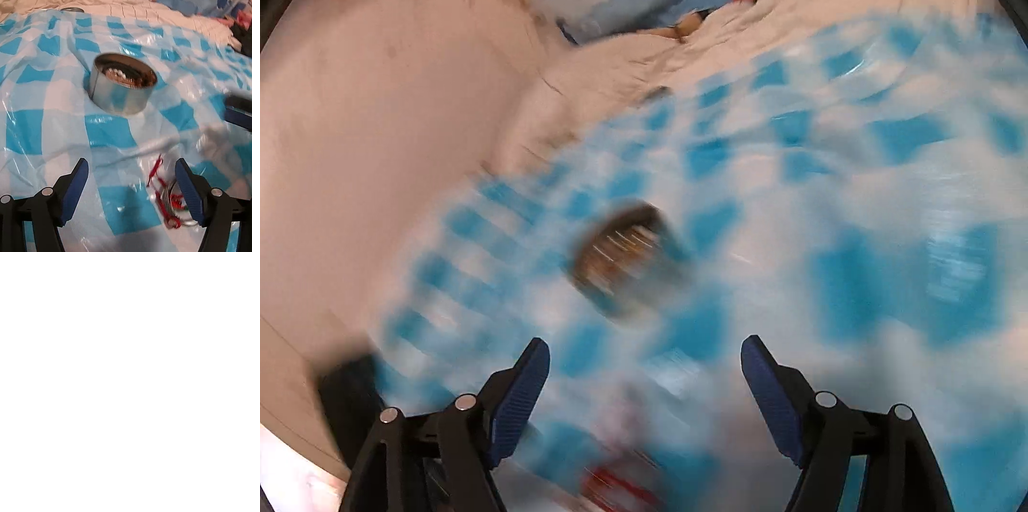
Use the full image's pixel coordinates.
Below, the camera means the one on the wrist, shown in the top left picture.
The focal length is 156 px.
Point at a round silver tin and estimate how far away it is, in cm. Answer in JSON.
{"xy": [124, 85], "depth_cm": 18.8}
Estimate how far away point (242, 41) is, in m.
0.68
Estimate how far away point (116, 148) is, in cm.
17.0
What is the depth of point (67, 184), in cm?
8.1
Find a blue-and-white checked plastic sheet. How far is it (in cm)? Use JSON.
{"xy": [25, 128], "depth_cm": 15.6}
